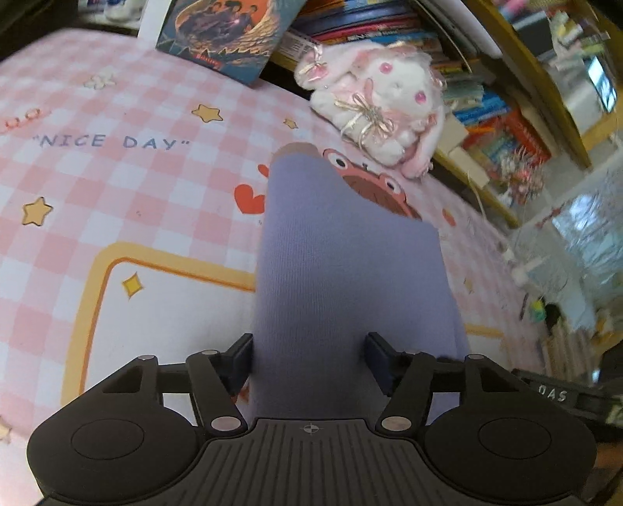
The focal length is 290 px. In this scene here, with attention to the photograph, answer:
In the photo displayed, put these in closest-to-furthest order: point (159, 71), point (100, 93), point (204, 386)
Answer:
point (204, 386) < point (100, 93) < point (159, 71)

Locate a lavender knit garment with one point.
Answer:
[343,272]

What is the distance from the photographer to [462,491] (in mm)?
36

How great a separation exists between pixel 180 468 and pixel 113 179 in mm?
210

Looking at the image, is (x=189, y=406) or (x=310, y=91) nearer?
(x=189, y=406)

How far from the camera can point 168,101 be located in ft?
0.80

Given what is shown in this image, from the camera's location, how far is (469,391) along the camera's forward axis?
6.9 cm

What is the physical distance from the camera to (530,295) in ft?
1.82

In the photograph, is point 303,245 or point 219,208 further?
point 219,208

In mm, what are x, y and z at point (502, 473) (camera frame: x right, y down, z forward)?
(37, 40, 37)

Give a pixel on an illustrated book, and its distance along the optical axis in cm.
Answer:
[221, 35], 27.5 cm

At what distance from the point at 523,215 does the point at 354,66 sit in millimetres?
621

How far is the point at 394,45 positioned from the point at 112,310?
0.44 m

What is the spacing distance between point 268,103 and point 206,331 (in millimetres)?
305

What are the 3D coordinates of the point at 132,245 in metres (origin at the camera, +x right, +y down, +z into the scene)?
(-0.118, -0.015, 0.164)

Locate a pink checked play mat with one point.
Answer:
(116, 187)

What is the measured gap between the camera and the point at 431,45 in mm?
377

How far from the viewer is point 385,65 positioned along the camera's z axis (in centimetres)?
31.0

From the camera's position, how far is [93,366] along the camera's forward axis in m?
0.12

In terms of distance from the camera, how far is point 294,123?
338 mm
